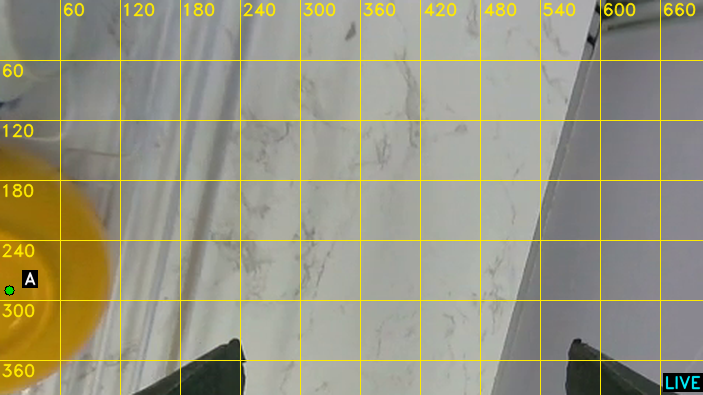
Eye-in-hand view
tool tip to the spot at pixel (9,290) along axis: 49 millimetres.
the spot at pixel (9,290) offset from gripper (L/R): Left: 142 millimetres.
